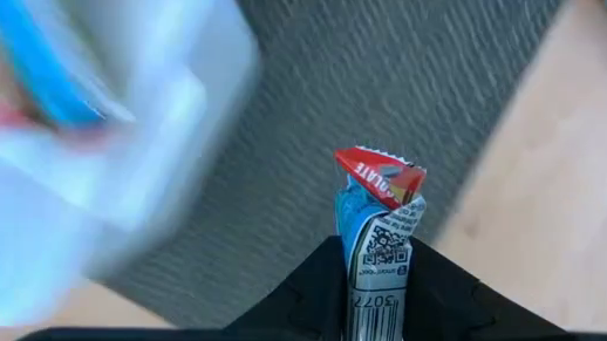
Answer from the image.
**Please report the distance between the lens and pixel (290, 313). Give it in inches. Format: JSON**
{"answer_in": 2.4}

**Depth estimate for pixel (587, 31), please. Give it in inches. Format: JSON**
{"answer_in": 6.5}

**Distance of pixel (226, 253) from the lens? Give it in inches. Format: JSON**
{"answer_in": 7.4}

